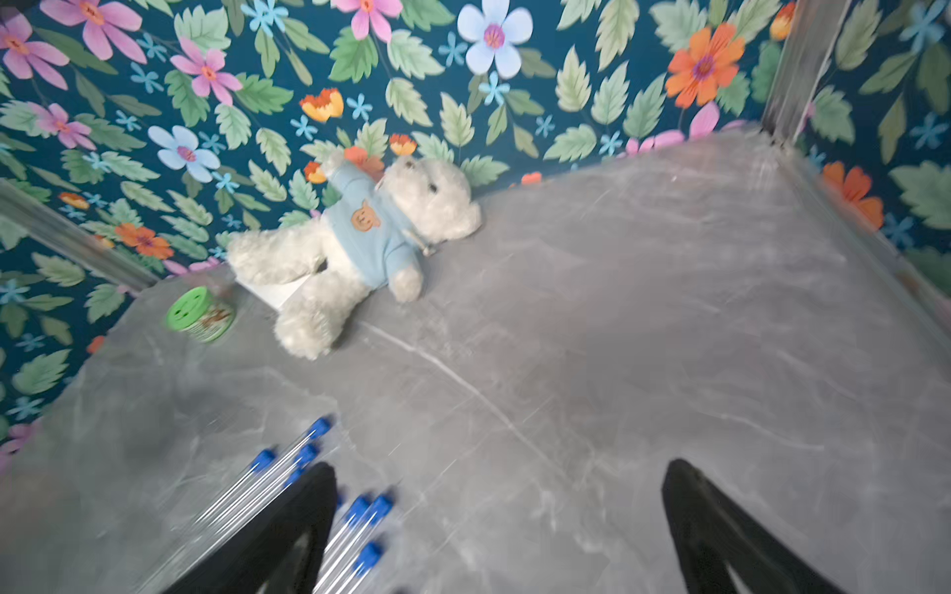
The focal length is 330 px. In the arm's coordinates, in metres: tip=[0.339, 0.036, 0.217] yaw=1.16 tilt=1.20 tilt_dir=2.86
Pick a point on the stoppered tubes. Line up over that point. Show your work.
Stoppered tubes: at (241, 486)
Spot straight below the gripper: (581, 552)
Gap right in the picture ≈ -0.348 m
Gap up in the picture ≈ 0.060 m
Picture right, in the arm's axes = (cos(yaw), sin(yaw)) = (cos(1.16), sin(1.16)) = (0.399, 0.917)
Picture up, in the arm's axes = (-sin(yaw), cos(yaw)) = (-0.917, 0.399)
Move = gap right * picture right + gap up * picture up = -0.348 * (0.399, 0.917) + 0.060 * (-0.917, 0.399) = (-0.194, -0.295) m
Target = tip + move = (0.339, 0.036) + (-0.194, -0.295) = (0.145, -0.259) m
Length of the move = sqrt((-0.194)^2 + (-0.295)^2) = 0.353 m
Lined up already (within 0.02 m)? 0.353 >= 0.02, so no
